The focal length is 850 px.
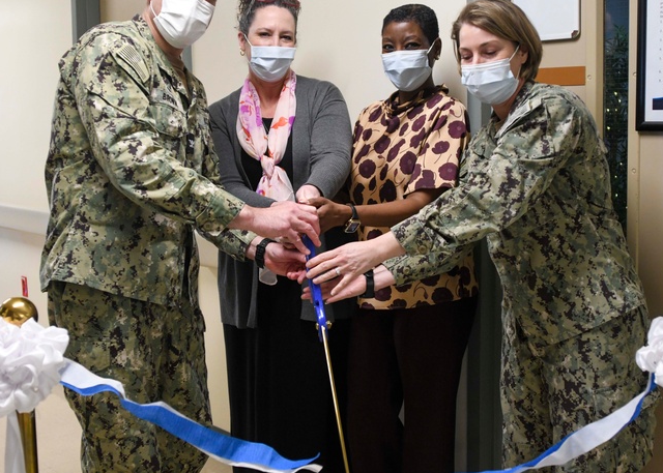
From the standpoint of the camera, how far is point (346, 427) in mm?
2627

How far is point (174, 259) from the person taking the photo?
7.29ft

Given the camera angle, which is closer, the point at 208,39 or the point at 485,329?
the point at 485,329

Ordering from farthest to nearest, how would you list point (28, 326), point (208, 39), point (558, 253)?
point (208, 39) > point (558, 253) > point (28, 326)

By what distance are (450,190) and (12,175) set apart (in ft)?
12.9

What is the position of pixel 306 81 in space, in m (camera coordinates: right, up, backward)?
(-0.08, 0.48, -2.66)

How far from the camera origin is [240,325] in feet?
8.62

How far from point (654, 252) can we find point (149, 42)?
1.44 metres

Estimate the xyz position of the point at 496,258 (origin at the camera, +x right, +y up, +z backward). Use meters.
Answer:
(0.42, -0.06, -2.15)

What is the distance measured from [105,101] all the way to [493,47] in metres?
0.95

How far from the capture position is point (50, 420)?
421cm

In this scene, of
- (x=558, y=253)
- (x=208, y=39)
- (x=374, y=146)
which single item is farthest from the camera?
(x=208, y=39)

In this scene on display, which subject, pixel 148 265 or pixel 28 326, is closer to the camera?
pixel 28 326

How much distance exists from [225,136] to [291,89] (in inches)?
9.8

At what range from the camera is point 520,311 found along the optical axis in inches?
84.3

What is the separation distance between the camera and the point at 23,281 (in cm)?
469

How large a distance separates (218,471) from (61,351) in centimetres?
222

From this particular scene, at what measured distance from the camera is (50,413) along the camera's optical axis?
4.34 m

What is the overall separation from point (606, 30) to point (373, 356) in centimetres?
112

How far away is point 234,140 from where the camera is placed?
261 cm

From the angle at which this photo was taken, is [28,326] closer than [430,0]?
Yes

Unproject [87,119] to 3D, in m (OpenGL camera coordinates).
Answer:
(-0.58, 0.28, -2.07)

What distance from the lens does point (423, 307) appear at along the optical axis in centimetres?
238
